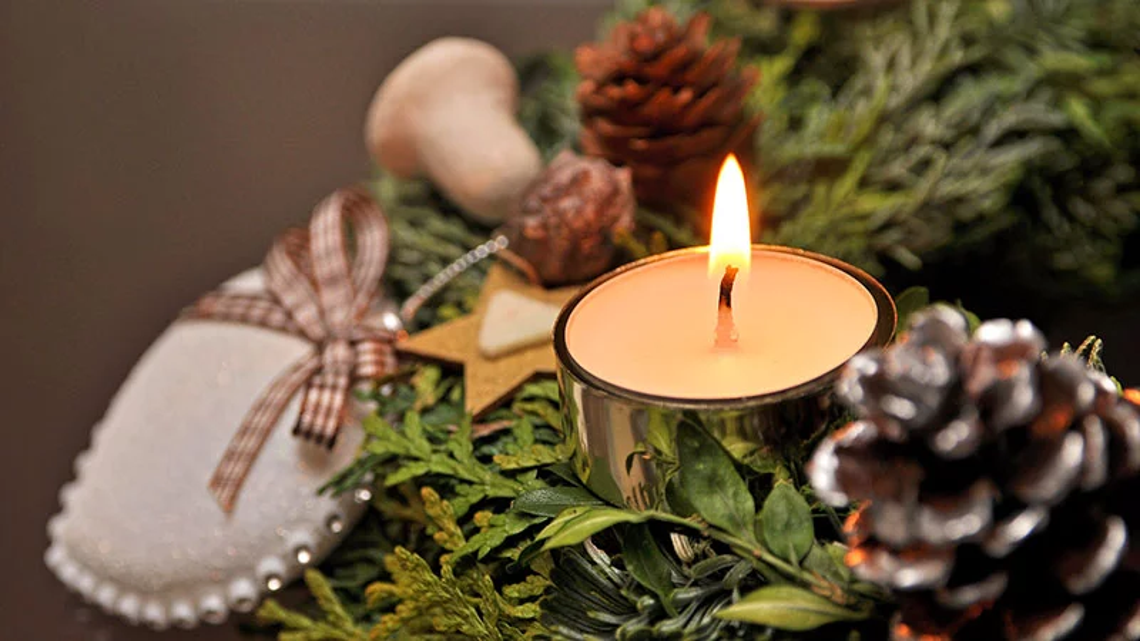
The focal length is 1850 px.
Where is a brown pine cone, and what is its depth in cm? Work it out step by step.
Position in the image: (666, 107)
Endpoints: (631, 22), (706, 224)
Size in pixels = sqrt((706 - 631)^2 + (224 - 22)^2) = 215 px
Physical size ≈ 3.1 cm
Distance = focal length * physical size / size in pixels = 1850 * 3.1 / 215 = 26.7 cm
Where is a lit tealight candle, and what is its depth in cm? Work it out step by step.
Position in the image: (711, 341)
Endpoints: (563, 395), (874, 281)
Size in pixels = sqrt((874 - 563)^2 + (395 - 281)^2) = 331 px
Physical size ≈ 3.8 cm
Distance = focal length * physical size / size in pixels = 1850 * 3.8 / 331 = 21.2 cm
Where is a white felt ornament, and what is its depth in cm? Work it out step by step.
Position in the image: (168, 472)
Endpoints: (120, 614), (291, 335)
Size in pixels = sqrt((291 - 120)^2 + (614 - 335)^2) = 327 px
Physical size ≈ 4.5 cm
Distance = focal length * physical size / size in pixels = 1850 * 4.5 / 327 = 25.5 cm
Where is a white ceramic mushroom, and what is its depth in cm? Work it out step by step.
Position in the image: (455, 126)
Endpoints: (403, 60), (515, 202)
Size in pixels = sqrt((515 - 403)^2 + (202 - 60)^2) = 181 px
Physical size ≈ 2.8 cm
Distance = focal length * physical size / size in pixels = 1850 * 2.8 / 181 = 28.6 cm
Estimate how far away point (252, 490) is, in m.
0.253
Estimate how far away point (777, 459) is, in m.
0.206
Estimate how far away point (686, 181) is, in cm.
27.2
